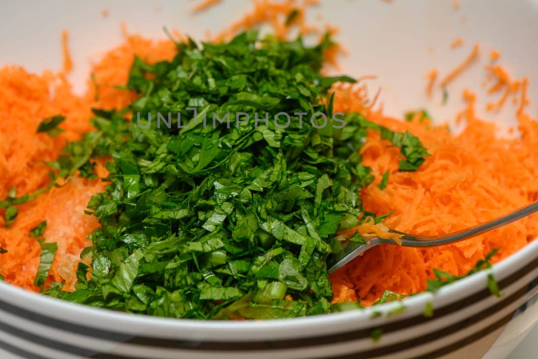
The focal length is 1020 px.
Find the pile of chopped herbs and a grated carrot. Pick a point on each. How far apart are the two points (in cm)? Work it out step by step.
Pile of chopped herbs: pixel (223, 185), depth: about 30.0 cm
Grated carrot: pixel (412, 197), depth: about 32.4 cm
Difference across the image: about 6.0 cm
Depth difference = 32.4 - 30.0 = 2.4 cm
Total distance = sqrt(difference across the image^2 + depth difference^2) = sqrt(6.0^2 + 2.4^2) = 6.5 cm
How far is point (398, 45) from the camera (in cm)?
38.3
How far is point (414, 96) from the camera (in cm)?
38.1
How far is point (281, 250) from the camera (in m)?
0.284
